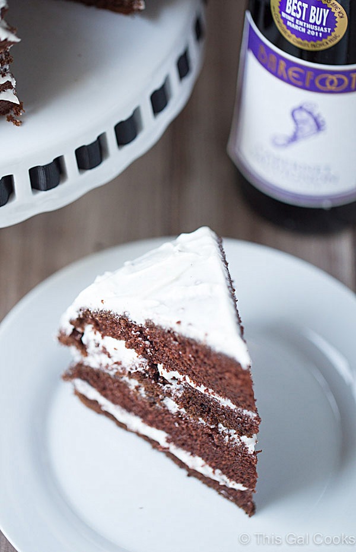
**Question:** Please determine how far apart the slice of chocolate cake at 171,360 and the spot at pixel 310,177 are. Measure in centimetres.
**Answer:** About 13.9 centimetres.

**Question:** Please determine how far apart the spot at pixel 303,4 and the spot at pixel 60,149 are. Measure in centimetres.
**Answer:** About 13.2 centimetres.

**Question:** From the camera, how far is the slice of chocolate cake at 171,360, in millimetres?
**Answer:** That's 499 millimetres.

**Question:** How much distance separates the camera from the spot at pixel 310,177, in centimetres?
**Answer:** Somewhere near 57.5 centimetres.

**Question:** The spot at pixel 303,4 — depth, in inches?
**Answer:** About 19.8 inches from the camera.

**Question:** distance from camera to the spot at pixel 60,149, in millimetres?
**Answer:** Maybe 489 millimetres.

